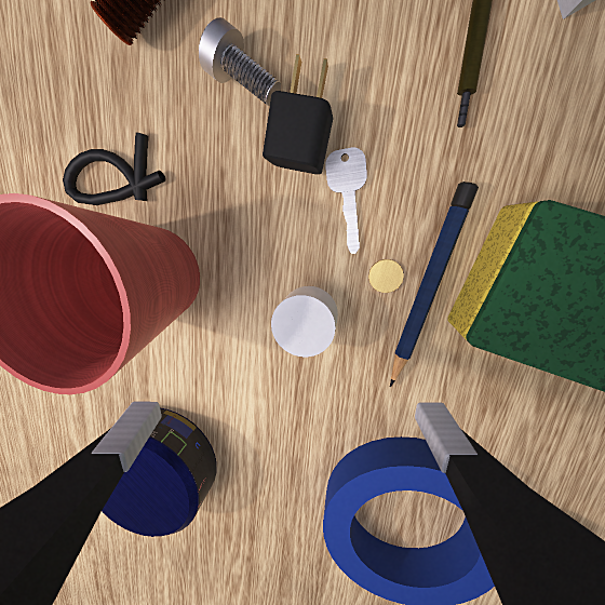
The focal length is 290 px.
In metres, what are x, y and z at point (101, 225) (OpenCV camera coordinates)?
(-0.079, -0.030, 0.114)

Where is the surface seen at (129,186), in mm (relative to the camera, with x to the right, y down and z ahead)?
(-101, -68, 171)

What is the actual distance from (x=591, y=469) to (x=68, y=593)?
0.473 m

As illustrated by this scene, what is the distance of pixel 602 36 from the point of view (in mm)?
124

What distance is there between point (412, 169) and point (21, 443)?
1.216 ft

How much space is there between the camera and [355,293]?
6.70 inches

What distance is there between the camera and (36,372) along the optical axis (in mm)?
132

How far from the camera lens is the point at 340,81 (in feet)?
0.475

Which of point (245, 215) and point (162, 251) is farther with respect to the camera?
point (245, 215)

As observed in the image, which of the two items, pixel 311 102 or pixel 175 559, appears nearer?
pixel 311 102

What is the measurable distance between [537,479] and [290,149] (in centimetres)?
23.7

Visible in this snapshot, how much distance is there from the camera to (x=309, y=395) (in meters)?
0.193

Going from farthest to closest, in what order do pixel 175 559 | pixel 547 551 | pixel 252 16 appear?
pixel 175 559 → pixel 252 16 → pixel 547 551

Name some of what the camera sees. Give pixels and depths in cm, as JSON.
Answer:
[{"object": "sponge", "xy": [540, 291], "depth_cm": 12.1}, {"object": "cylinder", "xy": [305, 321], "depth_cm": 15.4}, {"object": "pencil", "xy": [433, 273], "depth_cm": 15.2}, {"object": "cup", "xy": [80, 292], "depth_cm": 16.8}, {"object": "key", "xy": [347, 185], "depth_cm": 15.3}, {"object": "charger", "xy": [298, 126], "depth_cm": 12.8}]

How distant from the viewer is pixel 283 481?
0.214 metres

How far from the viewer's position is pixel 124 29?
14.1cm

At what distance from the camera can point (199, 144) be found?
0.539 ft

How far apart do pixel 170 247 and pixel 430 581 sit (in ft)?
0.854
